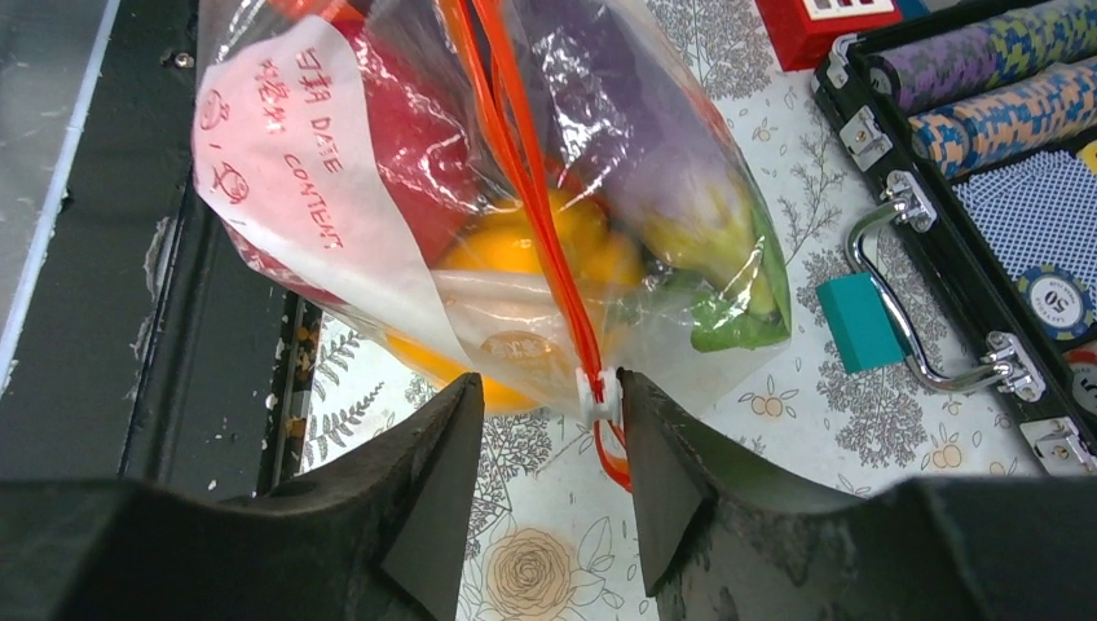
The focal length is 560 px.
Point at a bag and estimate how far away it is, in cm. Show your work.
Location: (474, 174)
Edges: (215, 210), (766, 210)
Size in pixels = 766 - 215 = 551 px
Real size ≈ 13.6 cm
Depth = focal length × real size / size in pixels = 560 × 13.6 / 551 = 13.8 cm
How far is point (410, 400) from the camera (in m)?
0.273
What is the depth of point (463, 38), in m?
0.110
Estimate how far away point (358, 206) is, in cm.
13.0
